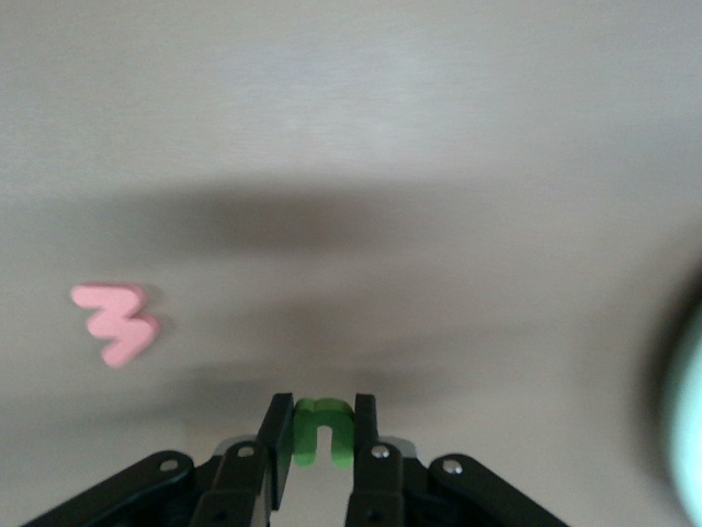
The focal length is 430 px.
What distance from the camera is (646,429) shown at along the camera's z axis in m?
0.21

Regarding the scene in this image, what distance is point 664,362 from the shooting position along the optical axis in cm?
19.8

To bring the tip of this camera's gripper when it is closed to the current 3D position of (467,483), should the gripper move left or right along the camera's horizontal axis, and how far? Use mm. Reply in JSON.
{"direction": "right", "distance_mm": 39}

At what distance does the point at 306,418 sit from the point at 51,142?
143 millimetres

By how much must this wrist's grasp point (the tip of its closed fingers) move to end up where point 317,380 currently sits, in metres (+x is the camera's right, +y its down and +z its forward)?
(-0.005, -0.008, 0.028)

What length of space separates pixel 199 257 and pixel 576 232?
161mm

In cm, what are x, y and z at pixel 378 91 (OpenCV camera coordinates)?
(1.0, -6.8, 16.5)

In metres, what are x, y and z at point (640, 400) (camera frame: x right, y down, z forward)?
(0.138, 0.065, 0.202)

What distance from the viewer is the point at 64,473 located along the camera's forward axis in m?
0.19

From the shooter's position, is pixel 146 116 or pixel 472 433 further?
pixel 472 433

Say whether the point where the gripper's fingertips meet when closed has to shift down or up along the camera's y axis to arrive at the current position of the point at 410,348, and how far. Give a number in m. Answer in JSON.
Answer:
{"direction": "up", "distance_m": 0.022}

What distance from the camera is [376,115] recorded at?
167mm

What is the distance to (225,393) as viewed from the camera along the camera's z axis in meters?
0.19

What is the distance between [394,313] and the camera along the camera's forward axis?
0.611 feet

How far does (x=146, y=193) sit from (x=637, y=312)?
220 millimetres

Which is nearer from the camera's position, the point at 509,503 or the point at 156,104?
the point at 509,503

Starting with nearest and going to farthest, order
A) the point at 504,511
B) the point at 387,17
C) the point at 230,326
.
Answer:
the point at 504,511
the point at 387,17
the point at 230,326

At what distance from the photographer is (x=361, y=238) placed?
0.584 feet

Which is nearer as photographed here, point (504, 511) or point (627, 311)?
point (504, 511)

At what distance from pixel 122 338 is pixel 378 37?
158mm

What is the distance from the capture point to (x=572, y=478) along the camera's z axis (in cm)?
21.0

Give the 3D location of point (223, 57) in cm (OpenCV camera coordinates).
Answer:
(-4.9, -7.8, 15.9)

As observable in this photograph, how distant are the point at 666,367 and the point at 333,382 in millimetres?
157

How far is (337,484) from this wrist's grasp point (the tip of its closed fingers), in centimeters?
6.2

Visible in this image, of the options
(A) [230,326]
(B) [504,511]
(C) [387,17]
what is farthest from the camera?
(A) [230,326]

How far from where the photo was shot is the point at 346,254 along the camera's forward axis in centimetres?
17.9

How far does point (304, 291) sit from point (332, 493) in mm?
103
